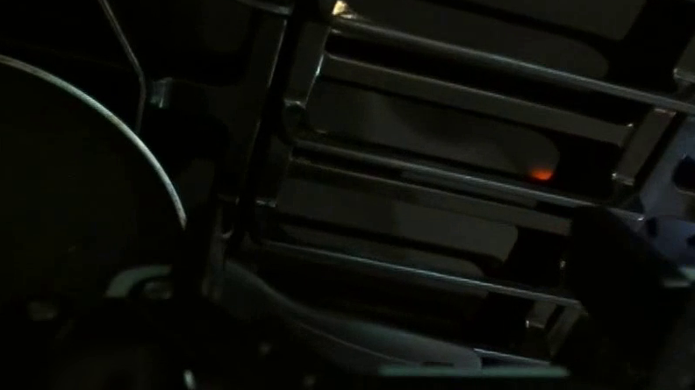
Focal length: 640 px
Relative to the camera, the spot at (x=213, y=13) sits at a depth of 0.31 m.
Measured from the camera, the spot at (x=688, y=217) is 0.41 m away.
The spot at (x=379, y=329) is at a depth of 0.41 m.
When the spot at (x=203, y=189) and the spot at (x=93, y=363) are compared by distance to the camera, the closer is the spot at (x=93, y=363).
